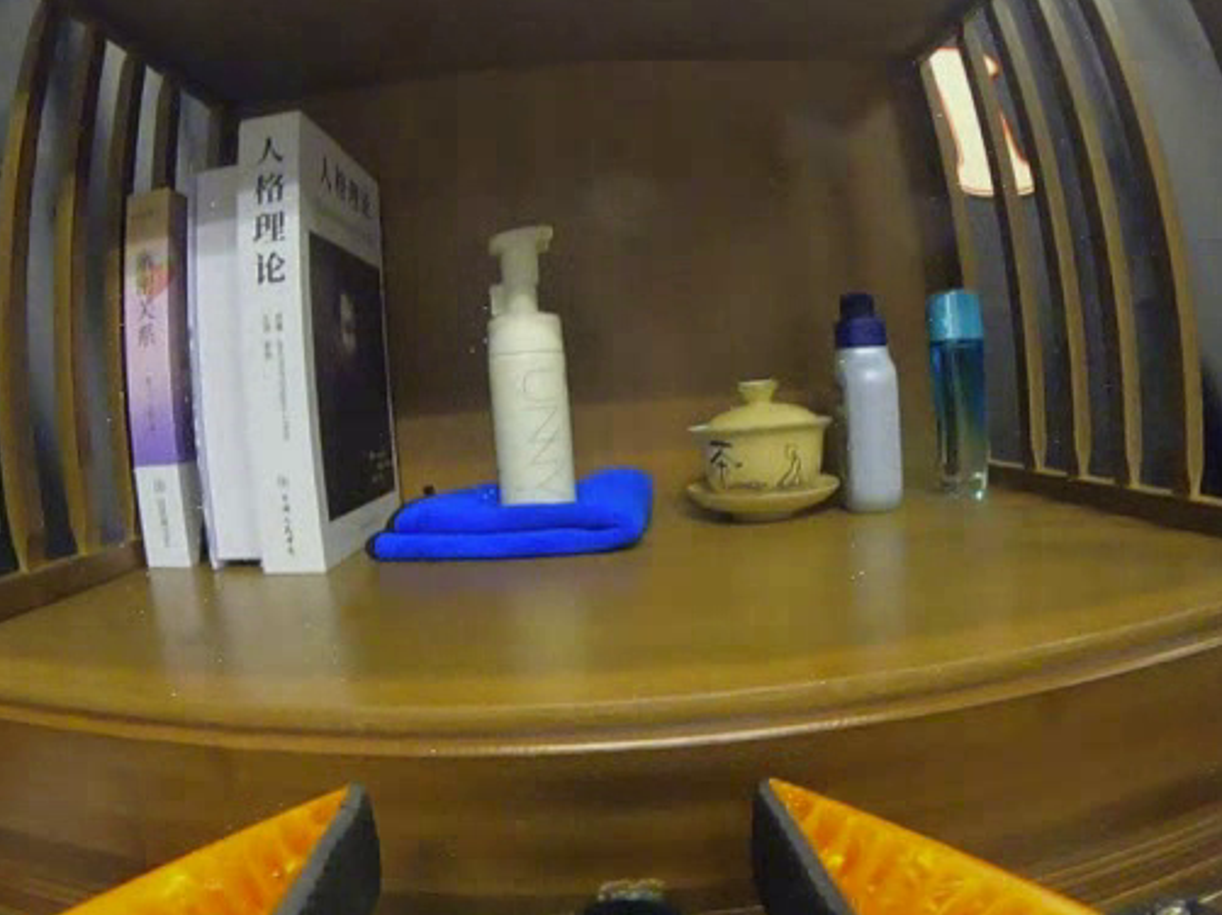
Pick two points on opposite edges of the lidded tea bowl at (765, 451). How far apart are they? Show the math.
Physical size ≈ 7.1 cm
Edge pixels: (699, 451), (823, 451)
Apparent size = 823 − 699 = 124 px
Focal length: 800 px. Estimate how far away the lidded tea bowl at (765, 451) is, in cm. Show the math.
Depth = focal length × physical size ÷ apparent size = 800 × 7.1 ÷ 124 = 45.8 cm
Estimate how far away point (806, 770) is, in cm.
18.6
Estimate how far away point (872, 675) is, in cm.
19.7
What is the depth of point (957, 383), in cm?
45.1
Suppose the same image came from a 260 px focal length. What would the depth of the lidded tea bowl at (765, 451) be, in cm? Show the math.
Depth = focal length × physical size ÷ apparent size = 260 × 7.1 ÷ 124 = 14.9 cm
